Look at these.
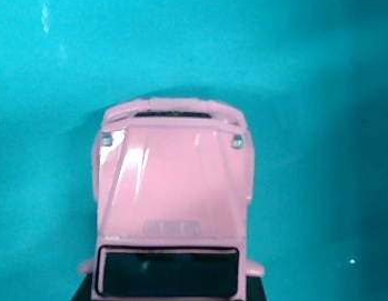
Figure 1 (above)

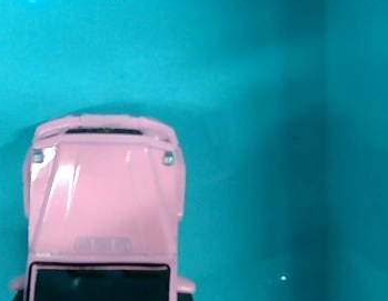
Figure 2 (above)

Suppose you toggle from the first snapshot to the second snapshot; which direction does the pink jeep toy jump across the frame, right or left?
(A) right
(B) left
(B) left
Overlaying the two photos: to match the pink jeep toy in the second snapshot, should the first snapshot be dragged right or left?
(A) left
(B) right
(A) left
